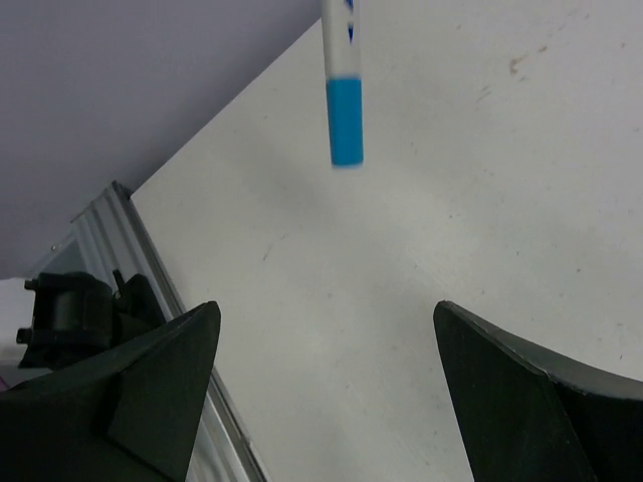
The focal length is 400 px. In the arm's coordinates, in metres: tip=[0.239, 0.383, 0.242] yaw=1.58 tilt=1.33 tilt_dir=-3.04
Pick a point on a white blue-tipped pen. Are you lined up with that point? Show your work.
White blue-tipped pen: at (340, 27)
Where the gripper would land if lowered straight down: (428, 371)
Gap right in the image ≈ 0.027 m (as if seen from straight overhead; perspective puts the point's pixel left of the landing spot)
Gap up in the image ≈ 0.070 m
Image right, in the arm's axes = (cos(yaw), sin(yaw)) = (cos(1.58), sin(1.58)) = (-0.009, 1.000)
Image up, in the arm's axes = (-sin(yaw), cos(yaw)) = (-1.000, -0.009)
Move = gap right × image right + gap up × image up = 0.027 × (-0.009, 1.000) + 0.070 × (-1.000, -0.009) = (-0.070, 0.026) m
New position = tip + move = (0.239, 0.383) + (-0.070, 0.026) = (0.169, 0.409) m
Distance to move = √((-0.070)² + 0.026²) = 0.075 m
Lined up (within 0.02 m)? 0.075 ≥ 0.02, so no
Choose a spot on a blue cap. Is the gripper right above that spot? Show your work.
Blue cap: at (343, 92)
Where the gripper would land if lowered straight down: (428, 371)
Gap right in the image ≈ 0.023 m (as if seen from straight overhead; perspective puts the point's pixel left of the landing spot)
Gap up in the image ≈ 0.056 m
Image right, in the arm's axes = (cos(yaw), sin(yaw)) = (cos(1.58), sin(1.58)) = (-0.009, 1.000)
Image up, in the arm's axes = (-sin(yaw), cos(yaw)) = (-1.000, -0.009)
Move = gap right × image right + gap up × image up = 0.023 × (-0.009, 1.000) + 0.056 × (-1.000, -0.009) = (-0.056, 0.022) m
New position = tip + move = (0.239, 0.383) + (-0.056, 0.022) = (0.183, 0.405) m
Distance to move = √((-0.056)² + 0.022²) = 0.060 m
Lined up (within 0.02 m)? 0.060 ≥ 0.02, so no
